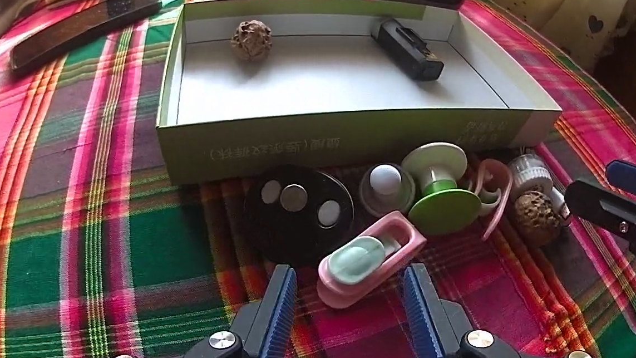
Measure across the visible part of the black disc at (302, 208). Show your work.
Actual span ≈ 4.4 cm
Opposite edges: (254, 244), (340, 181)
Span in the image = √((340 - 254)² + (244 - 181)²) = 107 px
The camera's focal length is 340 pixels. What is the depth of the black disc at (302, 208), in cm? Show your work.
Depth = focal length · actual span / span in the image = 340 · 4.4 / 107 = 14.0 cm
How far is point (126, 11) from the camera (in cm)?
23.5
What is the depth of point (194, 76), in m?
0.198
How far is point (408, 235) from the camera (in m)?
0.133
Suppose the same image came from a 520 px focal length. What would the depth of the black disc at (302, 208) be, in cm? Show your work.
Depth = focal length · actual span / span in the image = 520 · 4.4 / 107 = 21.4 cm
